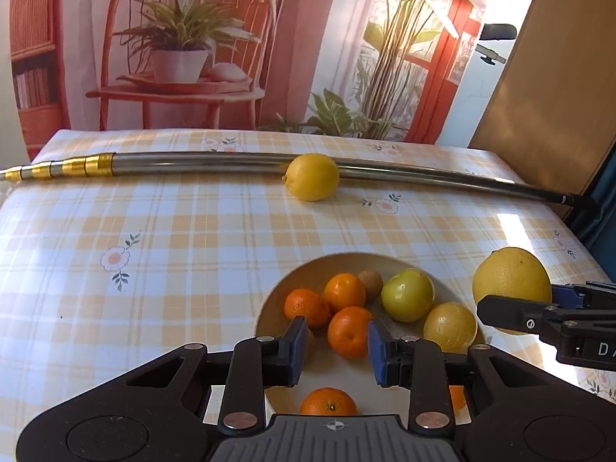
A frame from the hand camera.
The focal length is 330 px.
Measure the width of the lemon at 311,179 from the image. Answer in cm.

Somewhere near 6.0 cm.

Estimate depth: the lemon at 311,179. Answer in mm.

I'd estimate 356 mm.

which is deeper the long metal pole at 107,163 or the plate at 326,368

The long metal pole is further.

